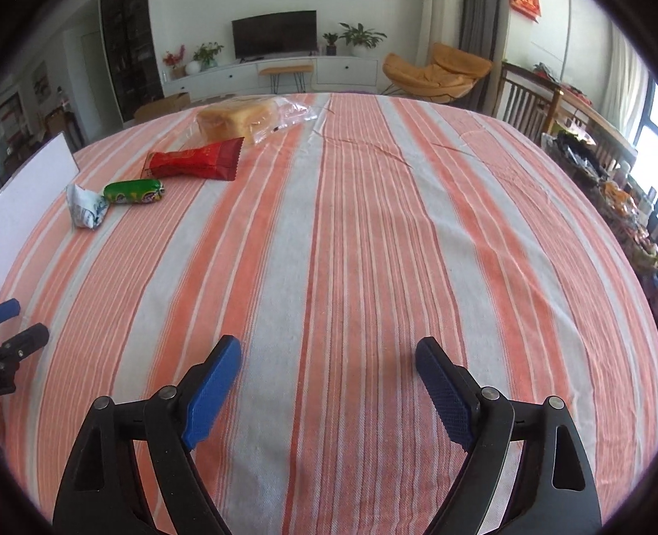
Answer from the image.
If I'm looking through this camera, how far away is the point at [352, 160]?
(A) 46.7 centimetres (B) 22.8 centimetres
B

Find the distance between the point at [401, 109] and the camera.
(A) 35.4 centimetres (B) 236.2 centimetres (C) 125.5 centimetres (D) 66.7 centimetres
A

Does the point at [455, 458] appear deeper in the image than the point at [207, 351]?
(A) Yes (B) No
B

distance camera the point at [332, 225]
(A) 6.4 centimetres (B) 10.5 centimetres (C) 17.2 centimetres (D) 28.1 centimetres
C

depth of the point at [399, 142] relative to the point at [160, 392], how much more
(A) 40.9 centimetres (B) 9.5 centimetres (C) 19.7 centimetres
C

